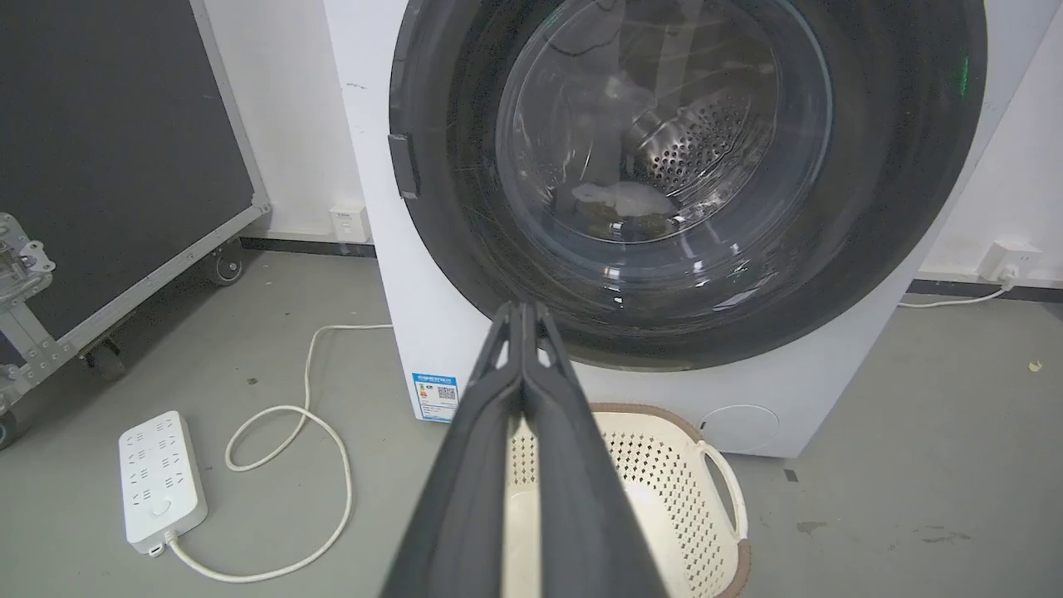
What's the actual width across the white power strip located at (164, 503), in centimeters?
11.1 centimeters
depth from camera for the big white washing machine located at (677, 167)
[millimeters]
419 millimeters
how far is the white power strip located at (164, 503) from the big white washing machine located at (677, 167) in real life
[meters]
0.822 meters
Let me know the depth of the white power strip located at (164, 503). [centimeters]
56.1 centimeters
